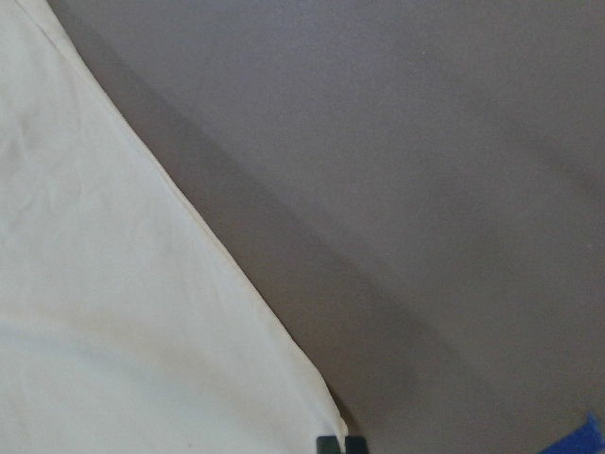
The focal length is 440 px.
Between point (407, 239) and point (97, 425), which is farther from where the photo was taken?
point (97, 425)

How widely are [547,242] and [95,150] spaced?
0.214 metres

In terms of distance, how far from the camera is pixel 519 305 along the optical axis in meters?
0.171

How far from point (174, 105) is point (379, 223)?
117 millimetres

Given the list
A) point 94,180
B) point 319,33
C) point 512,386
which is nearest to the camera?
point 512,386

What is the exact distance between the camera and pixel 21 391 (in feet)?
0.737

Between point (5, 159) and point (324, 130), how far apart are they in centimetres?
18.0

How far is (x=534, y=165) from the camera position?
173 millimetres

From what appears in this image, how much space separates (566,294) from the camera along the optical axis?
0.547 feet

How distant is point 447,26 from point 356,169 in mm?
72

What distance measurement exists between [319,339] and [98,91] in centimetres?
17.0

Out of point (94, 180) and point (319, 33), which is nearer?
point (319, 33)

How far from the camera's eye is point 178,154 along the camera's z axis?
215mm

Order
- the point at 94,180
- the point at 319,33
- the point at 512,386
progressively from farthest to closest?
the point at 94,180 → the point at 319,33 → the point at 512,386

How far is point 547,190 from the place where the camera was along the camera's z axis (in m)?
0.171

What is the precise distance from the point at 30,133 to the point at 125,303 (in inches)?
4.29

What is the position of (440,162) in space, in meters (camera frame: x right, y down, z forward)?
(0.057, -0.026, 0.183)

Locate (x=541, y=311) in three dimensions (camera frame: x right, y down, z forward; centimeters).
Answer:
(9.2, 3.3, 16.9)

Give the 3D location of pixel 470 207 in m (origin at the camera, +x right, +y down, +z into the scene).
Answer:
(0.068, -0.007, 0.178)

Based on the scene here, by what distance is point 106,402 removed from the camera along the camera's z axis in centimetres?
21.2

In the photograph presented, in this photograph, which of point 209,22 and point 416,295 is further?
point 209,22

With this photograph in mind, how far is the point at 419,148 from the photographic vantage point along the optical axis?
185 mm

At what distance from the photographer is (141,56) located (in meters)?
0.225
